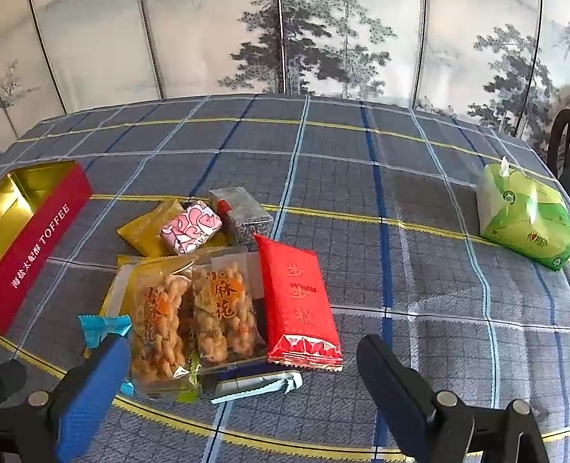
1. What is the depth value of pixel (108,29)?
79.1 cm.
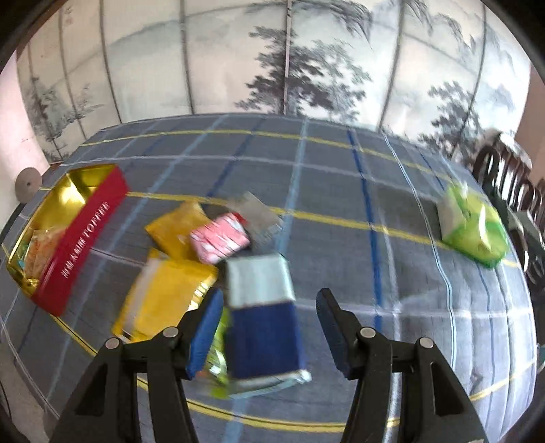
2. What is the depth value of pixel (381,282)?
18.8 cm.
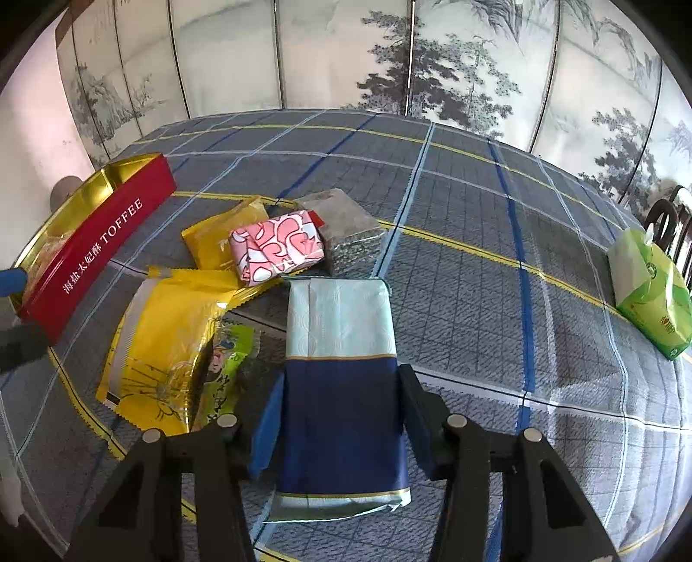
3. What is the depth value of pixel (447,160)?
27.7 cm.
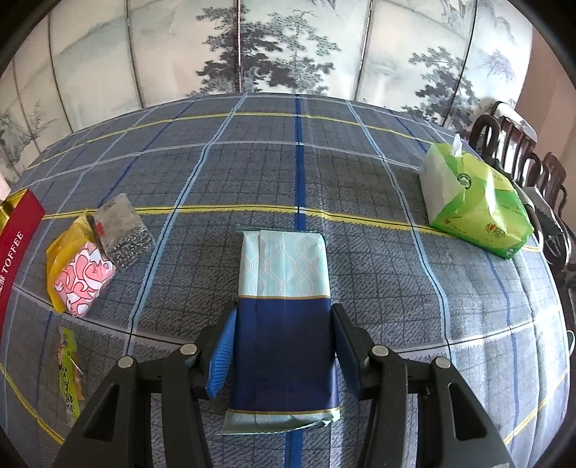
4. What is the depth value of pixel (215,169)?
20.2 cm.
